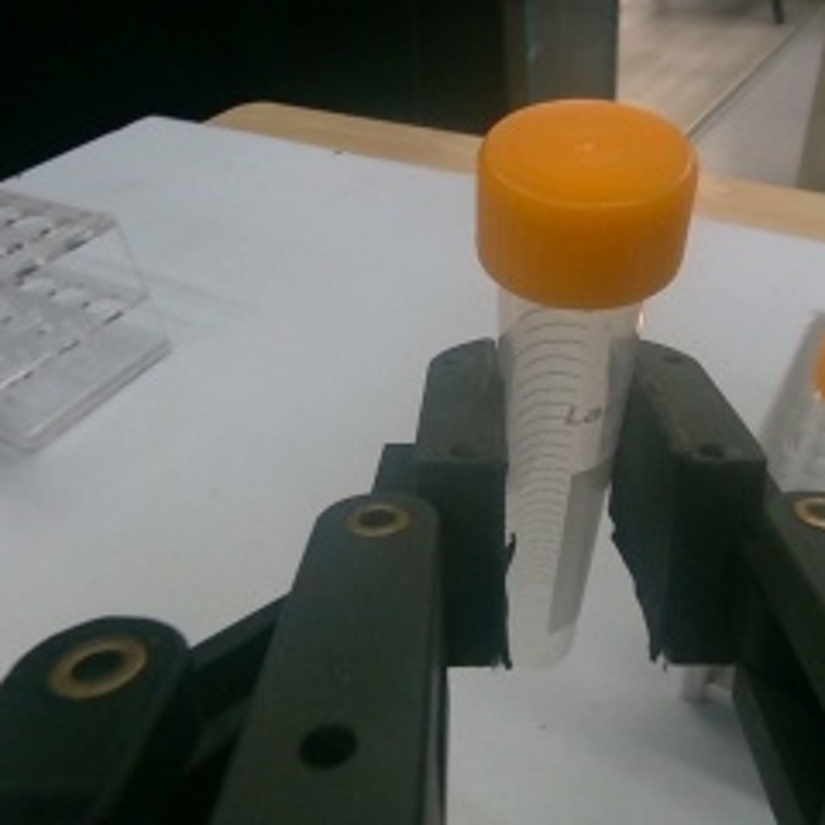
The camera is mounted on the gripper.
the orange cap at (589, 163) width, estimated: 18 millimeters.
